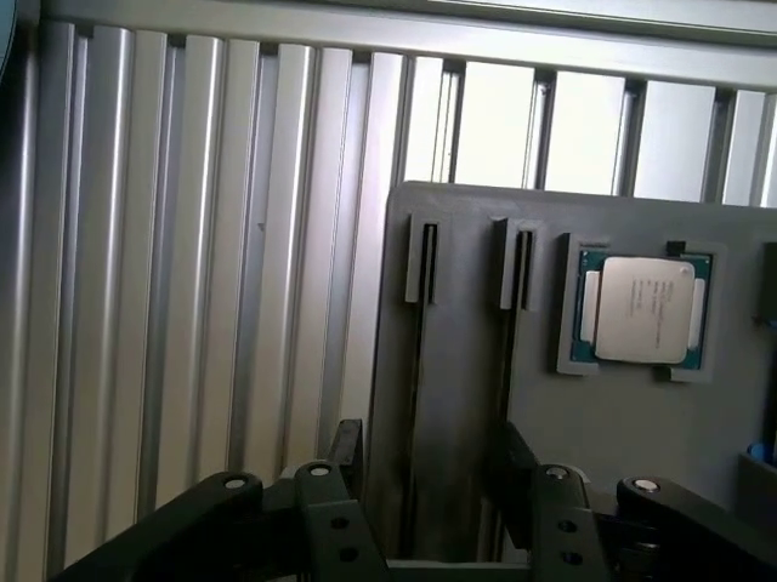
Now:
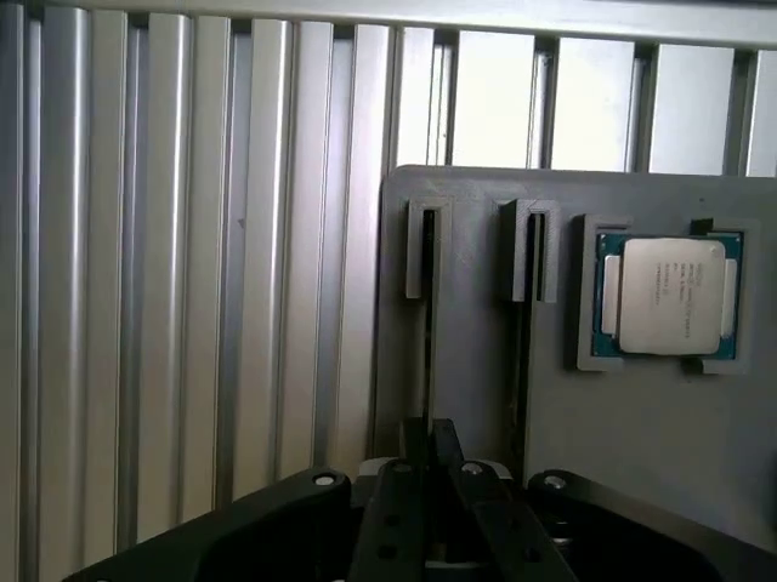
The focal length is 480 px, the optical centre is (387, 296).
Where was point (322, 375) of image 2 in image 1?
[328, 366]
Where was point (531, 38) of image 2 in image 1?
[531, 70]
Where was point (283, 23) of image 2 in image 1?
[307, 49]
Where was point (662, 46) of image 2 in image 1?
[650, 82]
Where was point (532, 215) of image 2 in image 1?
[520, 232]
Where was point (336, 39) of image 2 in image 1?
[354, 64]
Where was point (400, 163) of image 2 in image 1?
[406, 178]
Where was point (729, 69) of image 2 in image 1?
[710, 105]
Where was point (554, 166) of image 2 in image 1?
[546, 187]
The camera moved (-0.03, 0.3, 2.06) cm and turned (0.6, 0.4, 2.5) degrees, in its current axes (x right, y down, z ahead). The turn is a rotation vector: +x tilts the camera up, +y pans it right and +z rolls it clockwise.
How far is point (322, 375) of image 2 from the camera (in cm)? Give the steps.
Match in image 1: (328, 366)
Lens distortion: small
Without the rotation = (328, 366) rotated by (-0.6, -0.4, -2.5) degrees = (328, 374)
Parallax in x = 328 - 322 = 6 px, too small to triangulate
Depth by eye ≈ 19.4 cm
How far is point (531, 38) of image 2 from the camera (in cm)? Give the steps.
Match in image 1: (531, 70)
Lens distortion: small
Without the rotation = (531, 70) rotated by (-0.6, -0.4, -2.5) degrees = (517, 71)
Parallax in y = 71 - 38 = 33 px
Pixels from centre = 71 - 296 = -225 px
Depth = (focal length · move down - pixels from centre · move ahead) / parallax = (480 · 0.3 - (-225) · 2.06) / 33 = (144 - (-463.5)) / 33 = 607.5 / 33 = 18.4 cm
